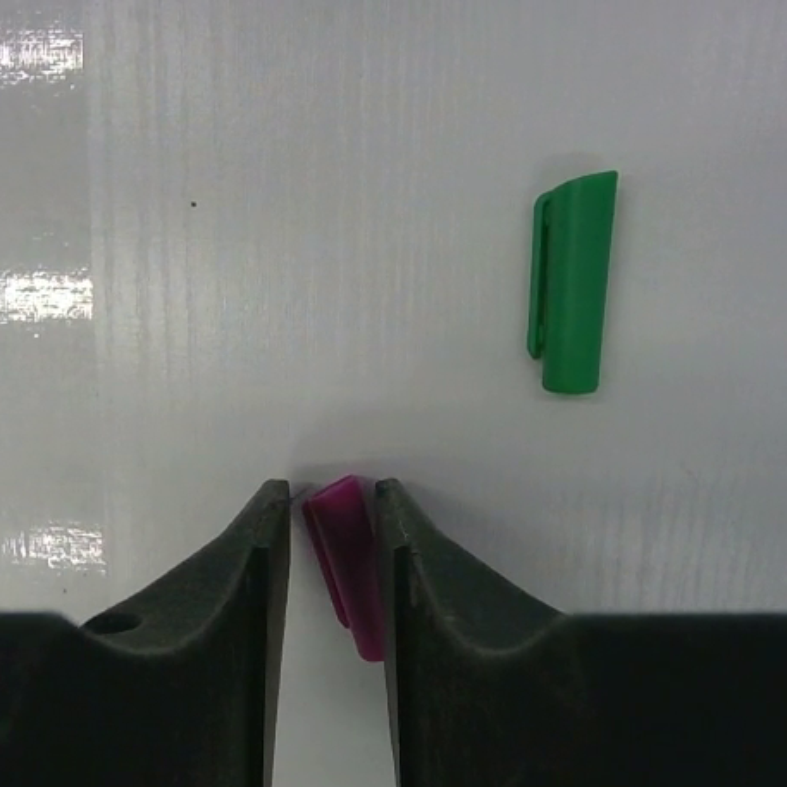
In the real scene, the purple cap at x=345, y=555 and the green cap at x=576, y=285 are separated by 7 cm, point to point.
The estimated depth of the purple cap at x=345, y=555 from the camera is 15 cm.
